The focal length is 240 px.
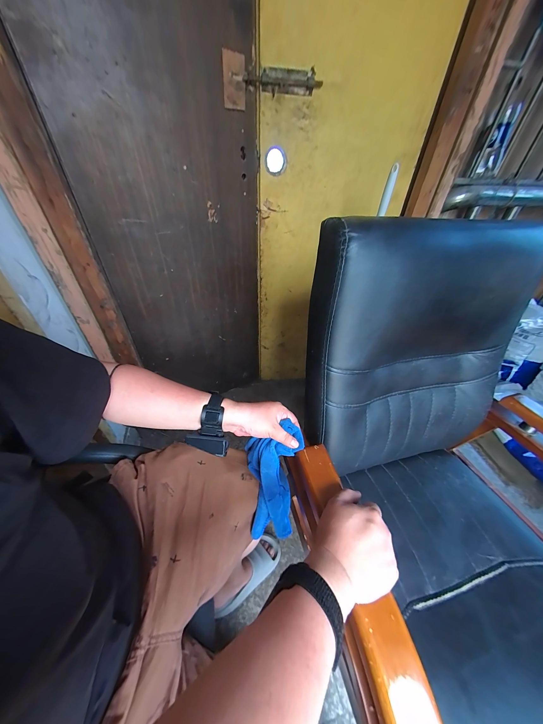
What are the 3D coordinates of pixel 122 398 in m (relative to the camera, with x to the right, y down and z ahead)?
(-0.228, 0.056, 0.361)

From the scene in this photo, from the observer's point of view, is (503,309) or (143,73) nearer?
(503,309)

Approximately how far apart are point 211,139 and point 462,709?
136.6cm

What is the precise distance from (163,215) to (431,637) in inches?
47.05

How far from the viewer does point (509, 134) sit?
79.3 centimetres

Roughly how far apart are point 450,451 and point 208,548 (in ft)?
2.417

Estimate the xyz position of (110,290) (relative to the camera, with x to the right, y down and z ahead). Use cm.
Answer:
(-53.8, -23.8, 78.6)

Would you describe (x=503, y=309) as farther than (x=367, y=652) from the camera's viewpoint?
Yes

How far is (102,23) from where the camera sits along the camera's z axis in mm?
528

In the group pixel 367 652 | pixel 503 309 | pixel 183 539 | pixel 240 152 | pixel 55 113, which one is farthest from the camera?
pixel 240 152

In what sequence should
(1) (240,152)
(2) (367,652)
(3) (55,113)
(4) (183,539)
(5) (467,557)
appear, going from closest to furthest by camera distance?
1. (2) (367,652)
2. (4) (183,539)
3. (5) (467,557)
4. (3) (55,113)
5. (1) (240,152)

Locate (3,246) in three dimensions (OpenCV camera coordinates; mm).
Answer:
(-627, -271, 552)

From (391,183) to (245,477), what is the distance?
0.896m

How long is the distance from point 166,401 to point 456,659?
65.5 cm

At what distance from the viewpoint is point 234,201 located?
33.46 inches

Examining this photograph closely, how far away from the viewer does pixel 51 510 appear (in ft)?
0.825

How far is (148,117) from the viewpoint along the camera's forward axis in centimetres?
63.6

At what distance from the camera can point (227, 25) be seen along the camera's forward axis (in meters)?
0.650

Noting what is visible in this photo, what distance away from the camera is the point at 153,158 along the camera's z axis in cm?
68.1

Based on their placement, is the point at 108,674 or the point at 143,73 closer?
the point at 108,674

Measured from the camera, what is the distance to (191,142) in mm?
710

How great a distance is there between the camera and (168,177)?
28.39 inches

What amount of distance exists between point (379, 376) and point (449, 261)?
0.743ft
